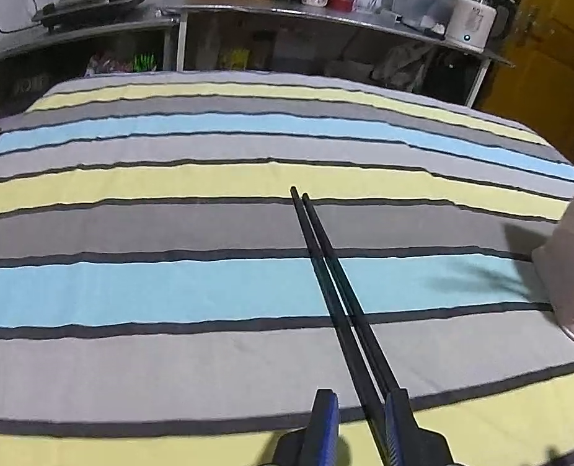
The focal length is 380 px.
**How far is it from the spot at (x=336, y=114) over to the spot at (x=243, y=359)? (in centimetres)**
30.8 centimetres or so.

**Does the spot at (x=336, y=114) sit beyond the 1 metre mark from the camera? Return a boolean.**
False

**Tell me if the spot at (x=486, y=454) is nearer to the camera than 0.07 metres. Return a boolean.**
False

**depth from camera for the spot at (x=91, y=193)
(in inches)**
About 10.0 inches.

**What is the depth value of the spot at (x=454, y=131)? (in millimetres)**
Looks like 433 millimetres.

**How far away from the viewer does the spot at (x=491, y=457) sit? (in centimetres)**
Depth: 13.3 centimetres.

